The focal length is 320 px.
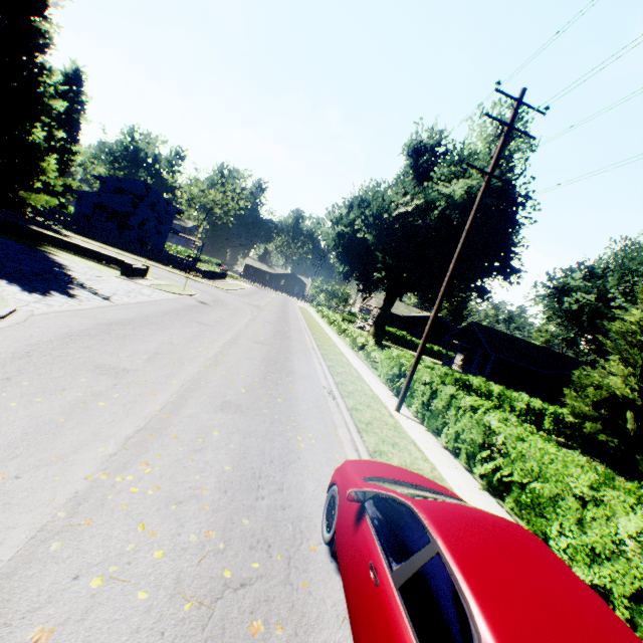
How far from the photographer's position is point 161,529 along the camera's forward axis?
12.0 feet

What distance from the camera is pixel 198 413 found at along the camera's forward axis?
21.6ft

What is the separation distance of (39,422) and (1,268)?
11122 millimetres

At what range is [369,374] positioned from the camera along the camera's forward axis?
56.0ft

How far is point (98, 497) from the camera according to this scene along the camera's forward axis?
12.4ft

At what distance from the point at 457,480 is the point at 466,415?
7.05 ft

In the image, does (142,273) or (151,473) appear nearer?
(151,473)

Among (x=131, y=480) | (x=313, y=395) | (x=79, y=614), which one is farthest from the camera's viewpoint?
(x=313, y=395)

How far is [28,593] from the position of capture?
2.65m

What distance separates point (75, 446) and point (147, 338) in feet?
19.9

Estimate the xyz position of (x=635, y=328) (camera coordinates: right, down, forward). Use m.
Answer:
(15.40, 0.32, 15.77)

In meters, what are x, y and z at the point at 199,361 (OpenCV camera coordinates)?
(-3.68, 1.20, 9.70)

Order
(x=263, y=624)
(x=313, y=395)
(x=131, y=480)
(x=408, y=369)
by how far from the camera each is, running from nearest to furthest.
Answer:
(x=263, y=624), (x=131, y=480), (x=313, y=395), (x=408, y=369)

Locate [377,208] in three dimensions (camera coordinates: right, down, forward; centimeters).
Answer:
(472, -957, 2723)

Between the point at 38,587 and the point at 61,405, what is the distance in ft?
10.7

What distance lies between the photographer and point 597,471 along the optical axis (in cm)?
629

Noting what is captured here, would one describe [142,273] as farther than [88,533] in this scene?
Yes

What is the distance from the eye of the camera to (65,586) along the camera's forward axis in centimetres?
280

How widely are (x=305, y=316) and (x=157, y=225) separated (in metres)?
23.3

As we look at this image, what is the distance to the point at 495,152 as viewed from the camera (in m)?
11.1

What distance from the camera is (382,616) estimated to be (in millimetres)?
2562

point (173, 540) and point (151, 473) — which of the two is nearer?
point (173, 540)

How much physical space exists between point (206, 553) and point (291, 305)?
47.8 m
